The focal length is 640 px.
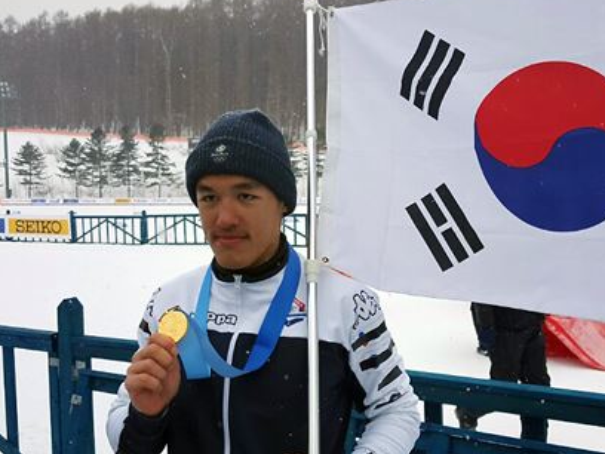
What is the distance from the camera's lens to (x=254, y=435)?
4.80 feet

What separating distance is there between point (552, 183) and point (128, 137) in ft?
228

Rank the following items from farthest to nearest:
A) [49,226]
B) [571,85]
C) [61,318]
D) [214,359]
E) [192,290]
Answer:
1. [49,226]
2. [61,318]
3. [571,85]
4. [192,290]
5. [214,359]

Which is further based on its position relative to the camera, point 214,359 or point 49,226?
point 49,226

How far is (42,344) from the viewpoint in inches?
124

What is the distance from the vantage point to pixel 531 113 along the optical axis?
2.05m

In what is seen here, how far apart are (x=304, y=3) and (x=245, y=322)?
2.93 feet

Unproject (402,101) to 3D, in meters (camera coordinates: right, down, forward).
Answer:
(0.36, -0.44, 2.26)

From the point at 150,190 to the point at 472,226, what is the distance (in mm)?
64914

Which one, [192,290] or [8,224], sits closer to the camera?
[192,290]

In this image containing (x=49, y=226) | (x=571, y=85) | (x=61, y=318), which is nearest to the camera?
(x=571, y=85)

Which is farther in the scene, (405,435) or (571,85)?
(571,85)

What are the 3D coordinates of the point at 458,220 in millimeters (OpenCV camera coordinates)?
(530, -23, 2151)

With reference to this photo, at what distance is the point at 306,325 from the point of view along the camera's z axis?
1.52 m

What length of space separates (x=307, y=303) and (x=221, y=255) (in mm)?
224

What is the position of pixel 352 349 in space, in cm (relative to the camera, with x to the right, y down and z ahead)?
(12, 29, 152)

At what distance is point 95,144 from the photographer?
67.8 meters

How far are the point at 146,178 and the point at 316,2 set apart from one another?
220ft

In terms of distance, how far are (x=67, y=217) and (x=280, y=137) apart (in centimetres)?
2216

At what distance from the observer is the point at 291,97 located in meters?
78.4

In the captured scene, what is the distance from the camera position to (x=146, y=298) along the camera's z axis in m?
9.86

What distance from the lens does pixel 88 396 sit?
3046 mm

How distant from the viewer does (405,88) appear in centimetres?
225
